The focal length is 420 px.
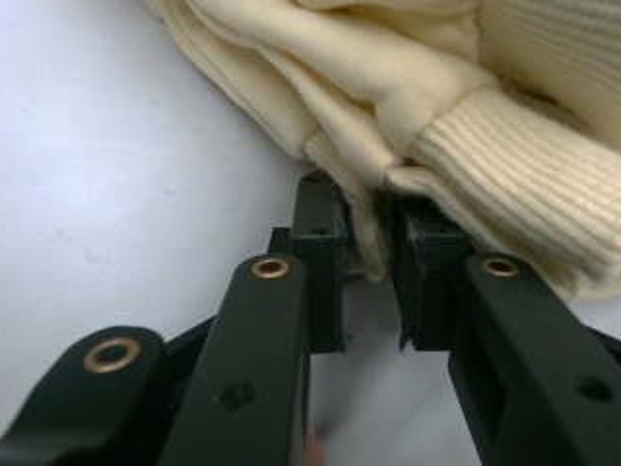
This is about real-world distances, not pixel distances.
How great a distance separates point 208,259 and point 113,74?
6.7cm

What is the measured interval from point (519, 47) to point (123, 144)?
100 millimetres

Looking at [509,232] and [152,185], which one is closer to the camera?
[509,232]

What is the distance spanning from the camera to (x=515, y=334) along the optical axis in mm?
57

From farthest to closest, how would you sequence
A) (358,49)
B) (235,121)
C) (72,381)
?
(235,121) → (358,49) → (72,381)

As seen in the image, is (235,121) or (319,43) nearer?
(319,43)

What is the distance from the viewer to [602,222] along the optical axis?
0.06 metres

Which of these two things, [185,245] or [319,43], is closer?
[319,43]

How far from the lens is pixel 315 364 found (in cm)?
9.7

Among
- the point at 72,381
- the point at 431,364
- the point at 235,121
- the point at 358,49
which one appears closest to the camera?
the point at 72,381

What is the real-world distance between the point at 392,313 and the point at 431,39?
0.06 m

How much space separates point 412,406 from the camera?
0.308 ft

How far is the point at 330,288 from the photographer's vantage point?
0.08m

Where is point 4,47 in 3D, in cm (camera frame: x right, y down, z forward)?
(-9.0, -5.5, 12.9)

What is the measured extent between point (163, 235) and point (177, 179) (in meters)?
0.02

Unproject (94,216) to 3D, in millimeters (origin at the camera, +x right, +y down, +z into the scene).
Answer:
(-53, -4, 107)

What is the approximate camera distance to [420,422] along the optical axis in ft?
0.30

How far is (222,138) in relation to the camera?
4.79 inches

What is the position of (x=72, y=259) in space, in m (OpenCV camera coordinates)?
(-0.056, 0.006, 0.102)

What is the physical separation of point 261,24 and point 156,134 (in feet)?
0.16

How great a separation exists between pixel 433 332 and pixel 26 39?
14.3cm

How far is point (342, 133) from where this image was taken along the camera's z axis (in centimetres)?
8.6

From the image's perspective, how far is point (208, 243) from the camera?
107 millimetres
